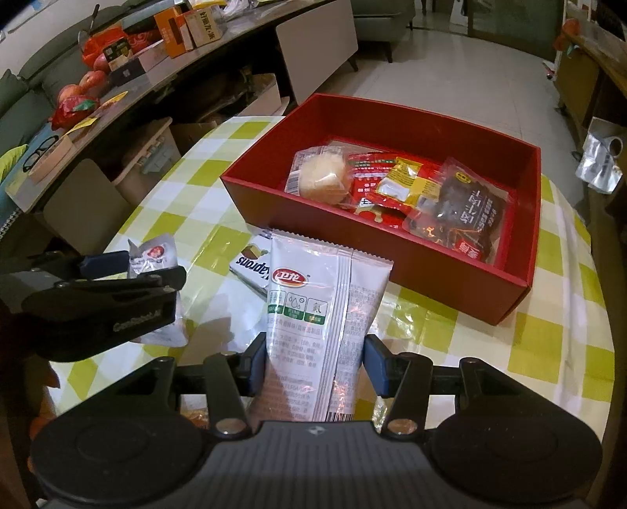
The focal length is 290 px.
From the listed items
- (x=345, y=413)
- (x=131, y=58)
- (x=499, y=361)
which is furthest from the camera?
(x=131, y=58)

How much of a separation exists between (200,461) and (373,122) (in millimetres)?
366

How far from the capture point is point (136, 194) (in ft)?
1.45

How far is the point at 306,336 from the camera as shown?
129 millimetres

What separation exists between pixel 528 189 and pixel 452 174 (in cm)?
8.4

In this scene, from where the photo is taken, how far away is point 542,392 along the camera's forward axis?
0.553 feet

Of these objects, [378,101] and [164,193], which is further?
[164,193]

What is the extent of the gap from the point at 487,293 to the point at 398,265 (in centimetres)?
7.3

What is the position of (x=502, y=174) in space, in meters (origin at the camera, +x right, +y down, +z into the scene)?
(0.213, -0.111, 0.271)

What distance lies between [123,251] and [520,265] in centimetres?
31.3

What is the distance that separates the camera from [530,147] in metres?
0.22

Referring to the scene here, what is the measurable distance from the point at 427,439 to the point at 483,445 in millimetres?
13

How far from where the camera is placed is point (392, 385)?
0.10m

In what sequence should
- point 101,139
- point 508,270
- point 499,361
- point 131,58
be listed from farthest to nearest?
1. point 131,58
2. point 101,139
3. point 508,270
4. point 499,361

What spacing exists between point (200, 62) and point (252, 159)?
1.123ft

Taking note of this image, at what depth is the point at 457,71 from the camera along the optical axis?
0.99 metres

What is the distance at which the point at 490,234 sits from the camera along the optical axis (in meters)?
0.24

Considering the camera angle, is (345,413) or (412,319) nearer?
(345,413)

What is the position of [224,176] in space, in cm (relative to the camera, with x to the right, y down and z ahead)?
(-8.9, -9.3, 26.4)

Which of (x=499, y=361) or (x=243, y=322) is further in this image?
(x=243, y=322)

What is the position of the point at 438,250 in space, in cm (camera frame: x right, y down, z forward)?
(8.1, -1.4, 18.1)

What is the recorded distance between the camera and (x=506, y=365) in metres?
0.19

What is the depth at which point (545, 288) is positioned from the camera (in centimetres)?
21.2
